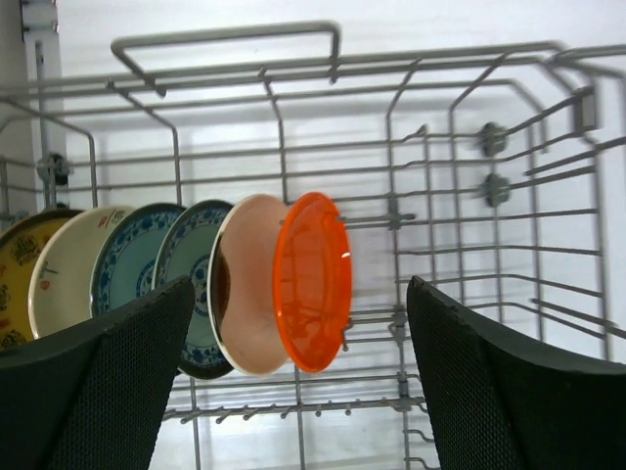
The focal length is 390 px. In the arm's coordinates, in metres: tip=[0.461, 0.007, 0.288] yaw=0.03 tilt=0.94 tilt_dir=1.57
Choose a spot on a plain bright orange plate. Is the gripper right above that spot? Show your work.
Plain bright orange plate: at (313, 279)
Going straight down, the gripper lands at: (297, 269)
Error right in the image ≈ 0.015 m
Error up in the image ≈ -0.008 m
Image right, in the arm's axes = (cos(yaw), sin(yaw)) = (cos(0.03), sin(0.03)) = (1.000, 0.030)
Image up, in the arm's axes = (-sin(yaw), cos(yaw)) = (-0.030, 1.000)
Move = error right · image right + error up · image up = 0.015 · (1.000, 0.030) + (-0.008) · (-0.030, 1.000) = (0.015, -0.008) m
Target = tip + move = (0.461, 0.007) + (0.015, -0.008) = (0.476, -0.001) m
Distance to move = √(0.015² + (-0.008)²) = 0.017 m
Lined up (within 0.02 m)? 0.017 < 0.02, so yes
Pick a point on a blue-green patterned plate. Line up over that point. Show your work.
Blue-green patterned plate: at (127, 259)
Going straight down, the gripper lands at: (297, 269)
Error right in the image ≈ -0.136 m
Error up in the image ≈ 0.007 m
Image right, in the arm's axes = (cos(yaw), sin(yaw)) = (cos(0.03), sin(0.03)) = (1.000, 0.030)
Image up, in the arm's axes = (-sin(yaw), cos(yaw)) = (-0.030, 1.000)
Move = error right · image right + error up · image up = -0.136 · (1.000, 0.030) + 0.007 · (-0.030, 1.000) = (-0.136, 0.003) m
Target = tip + move = (0.461, 0.007) + (-0.136, 0.003) = (0.325, 0.010) m
Distance to move = √((-0.136)² + 0.003²) = 0.136 m
Lined up already (within 0.02 m)? 0.136 ≥ 0.02, so no
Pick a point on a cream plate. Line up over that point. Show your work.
Cream plate: at (61, 274)
Going straight down, the gripper lands at: (297, 269)
Error right in the image ≈ -0.183 m
Error up in the image ≈ -0.005 m
Image right, in the arm's axes = (cos(yaw), sin(yaw)) = (cos(0.03), sin(0.03)) = (1.000, 0.030)
Image up, in the arm's axes = (-sin(yaw), cos(yaw)) = (-0.030, 1.000)
Move = error right · image right + error up · image up = -0.183 · (1.000, 0.030) + (-0.005) · (-0.030, 1.000) = (-0.183, -0.010) m
Target = tip + move = (0.461, 0.007) + (-0.183, -0.010) = (0.278, -0.003) m
Distance to move = √((-0.183)² + (-0.010)²) = 0.183 m
Lined up already (within 0.02 m)? 0.183 ≥ 0.02, so no
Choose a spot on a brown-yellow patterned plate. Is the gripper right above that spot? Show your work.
Brown-yellow patterned plate: at (18, 279)
Going straight down, the gripper lands at: (297, 269)
Error right in the image ≈ -0.222 m
Error up in the image ≈ -0.008 m
Image right, in the arm's axes = (cos(yaw), sin(yaw)) = (cos(0.03), sin(0.03)) = (1.000, 0.030)
Image up, in the arm's axes = (-sin(yaw), cos(yaw)) = (-0.030, 1.000)
Move = error right · image right + error up · image up = -0.222 · (1.000, 0.030) + (-0.008) · (-0.030, 1.000) = (-0.222, -0.015) m
Target = tip + move = (0.461, 0.007) + (-0.222, -0.015) = (0.239, -0.008) m
Distance to move = √((-0.222)² + (-0.015)²) = 0.223 m
Lined up (within 0.02 m)? 0.223 ≥ 0.02, so no
